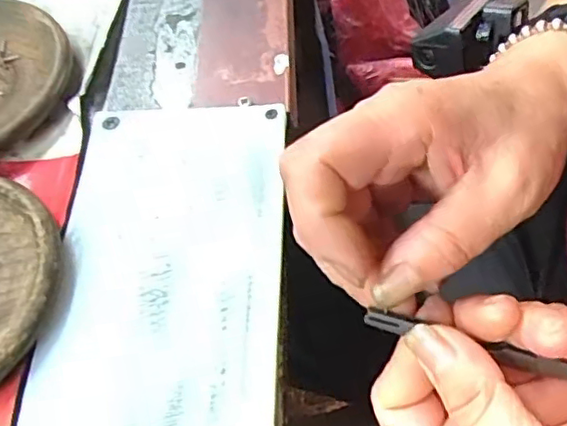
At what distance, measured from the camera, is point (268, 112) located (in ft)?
0.97

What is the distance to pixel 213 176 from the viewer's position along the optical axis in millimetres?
283

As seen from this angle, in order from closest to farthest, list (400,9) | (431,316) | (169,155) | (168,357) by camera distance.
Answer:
(431,316) < (168,357) < (169,155) < (400,9)

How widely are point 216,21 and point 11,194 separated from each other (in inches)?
5.57

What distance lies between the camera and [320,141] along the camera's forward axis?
0.604 ft

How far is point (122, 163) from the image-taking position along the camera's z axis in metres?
0.29

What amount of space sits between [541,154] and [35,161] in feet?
0.77

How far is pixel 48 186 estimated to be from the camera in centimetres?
29.9

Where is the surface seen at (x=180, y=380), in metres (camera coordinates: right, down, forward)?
(-0.038, 0.062, 0.237)

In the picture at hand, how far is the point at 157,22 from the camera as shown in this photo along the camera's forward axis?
35.2 cm

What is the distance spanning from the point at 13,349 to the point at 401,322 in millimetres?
144

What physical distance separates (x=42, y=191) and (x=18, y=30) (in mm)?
103

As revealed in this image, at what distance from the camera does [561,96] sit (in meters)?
0.21

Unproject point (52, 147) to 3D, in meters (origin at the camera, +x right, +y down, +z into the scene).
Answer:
(-0.111, -0.032, 0.308)

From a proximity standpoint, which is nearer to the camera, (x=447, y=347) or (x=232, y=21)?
(x=447, y=347)

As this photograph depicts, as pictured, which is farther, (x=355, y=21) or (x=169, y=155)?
(x=355, y=21)

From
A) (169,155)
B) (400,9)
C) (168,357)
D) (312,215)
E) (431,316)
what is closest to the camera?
(312,215)

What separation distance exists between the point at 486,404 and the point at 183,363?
11.6cm

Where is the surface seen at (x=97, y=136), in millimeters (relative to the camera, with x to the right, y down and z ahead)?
(-89, -38, 304)

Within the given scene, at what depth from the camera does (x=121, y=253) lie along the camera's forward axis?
267 millimetres

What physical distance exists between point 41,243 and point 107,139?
6.6 cm

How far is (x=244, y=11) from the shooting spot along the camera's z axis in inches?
13.52

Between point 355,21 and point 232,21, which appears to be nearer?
point 232,21
